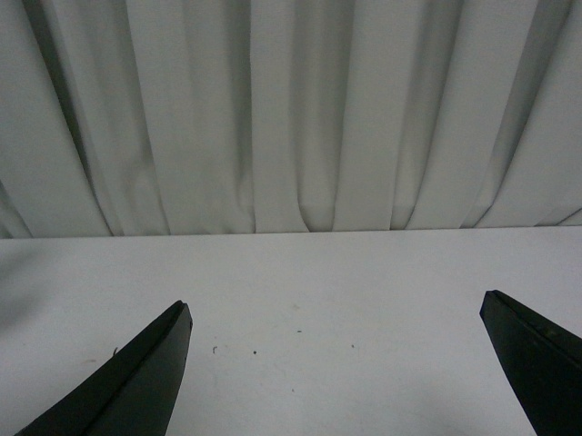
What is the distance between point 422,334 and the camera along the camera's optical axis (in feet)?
1.39

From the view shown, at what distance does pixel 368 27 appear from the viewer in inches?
16.12

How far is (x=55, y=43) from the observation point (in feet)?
1.51

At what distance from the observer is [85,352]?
402mm

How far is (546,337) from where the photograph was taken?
77 millimetres

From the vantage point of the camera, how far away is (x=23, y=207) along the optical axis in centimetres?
56.1

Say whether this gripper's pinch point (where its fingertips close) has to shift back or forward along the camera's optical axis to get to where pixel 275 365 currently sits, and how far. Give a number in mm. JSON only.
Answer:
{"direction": "forward", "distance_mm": 286}

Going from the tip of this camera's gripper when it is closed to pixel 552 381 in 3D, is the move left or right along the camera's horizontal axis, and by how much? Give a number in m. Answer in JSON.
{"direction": "right", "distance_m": 0.048}

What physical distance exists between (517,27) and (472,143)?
0.473ft

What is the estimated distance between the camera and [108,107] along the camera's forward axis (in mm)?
470

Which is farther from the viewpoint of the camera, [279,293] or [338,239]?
[338,239]

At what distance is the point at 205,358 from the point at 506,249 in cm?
48.9

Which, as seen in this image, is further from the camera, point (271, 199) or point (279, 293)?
point (271, 199)

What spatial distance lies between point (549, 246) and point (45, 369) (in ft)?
2.37

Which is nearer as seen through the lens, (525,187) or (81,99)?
(81,99)

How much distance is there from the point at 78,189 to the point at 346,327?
0.44 metres

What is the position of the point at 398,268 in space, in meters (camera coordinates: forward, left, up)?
(0.536, -0.159, -0.068)

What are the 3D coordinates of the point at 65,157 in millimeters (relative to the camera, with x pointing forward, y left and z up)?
(509, 319, 92)

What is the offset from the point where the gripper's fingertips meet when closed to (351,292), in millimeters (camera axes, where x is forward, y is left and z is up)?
(388, -73, -73)

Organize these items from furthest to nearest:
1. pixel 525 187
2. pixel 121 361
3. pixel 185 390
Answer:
pixel 525 187
pixel 185 390
pixel 121 361

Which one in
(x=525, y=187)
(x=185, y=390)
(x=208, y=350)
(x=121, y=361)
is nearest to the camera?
(x=121, y=361)

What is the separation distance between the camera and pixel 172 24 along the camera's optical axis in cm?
40.6

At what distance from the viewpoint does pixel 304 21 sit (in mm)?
428

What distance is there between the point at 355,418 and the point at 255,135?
1.158 feet

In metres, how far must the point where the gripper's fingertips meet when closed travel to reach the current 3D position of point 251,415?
0.29

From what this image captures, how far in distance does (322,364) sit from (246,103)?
343mm

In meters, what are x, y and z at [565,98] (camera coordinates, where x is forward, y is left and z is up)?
(0.470, -0.359, 0.162)
